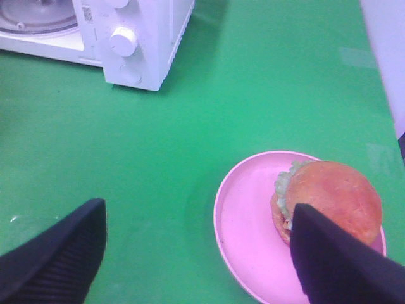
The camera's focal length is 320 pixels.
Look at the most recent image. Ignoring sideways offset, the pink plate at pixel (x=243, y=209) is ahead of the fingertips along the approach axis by 24.8 cm.
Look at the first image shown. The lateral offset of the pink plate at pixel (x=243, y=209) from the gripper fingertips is 5.8 cm to the right.
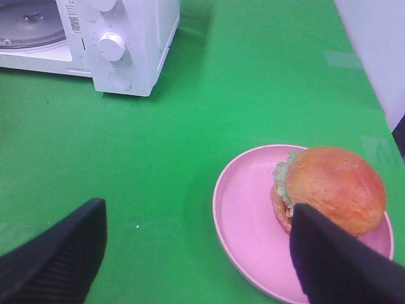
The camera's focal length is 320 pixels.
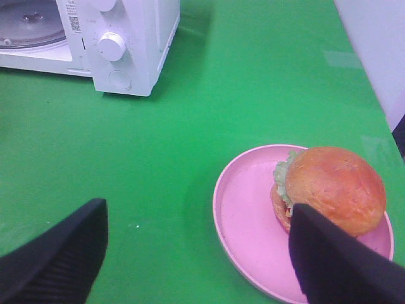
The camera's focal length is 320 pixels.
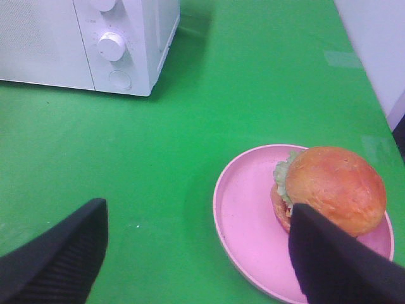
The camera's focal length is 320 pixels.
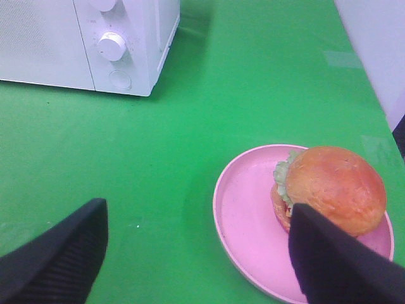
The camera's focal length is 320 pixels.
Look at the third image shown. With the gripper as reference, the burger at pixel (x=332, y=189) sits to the right.
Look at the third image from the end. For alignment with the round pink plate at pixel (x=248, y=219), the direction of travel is right.
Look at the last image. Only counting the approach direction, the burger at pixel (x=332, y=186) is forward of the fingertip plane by 17.3 cm.
